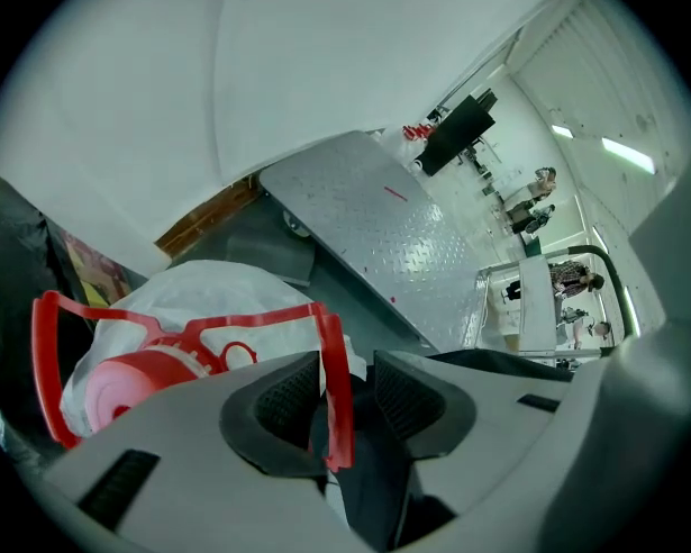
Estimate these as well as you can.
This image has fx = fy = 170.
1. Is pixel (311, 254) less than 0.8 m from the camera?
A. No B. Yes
B. Yes
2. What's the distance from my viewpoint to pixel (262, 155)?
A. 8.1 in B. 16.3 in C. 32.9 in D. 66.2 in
B. 16.3 in
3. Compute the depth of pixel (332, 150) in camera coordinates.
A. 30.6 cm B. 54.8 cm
B. 54.8 cm
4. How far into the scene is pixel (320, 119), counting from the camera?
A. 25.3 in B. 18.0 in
B. 18.0 in
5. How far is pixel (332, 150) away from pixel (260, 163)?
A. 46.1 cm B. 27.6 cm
B. 27.6 cm
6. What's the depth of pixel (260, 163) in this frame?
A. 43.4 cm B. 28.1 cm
A. 43.4 cm
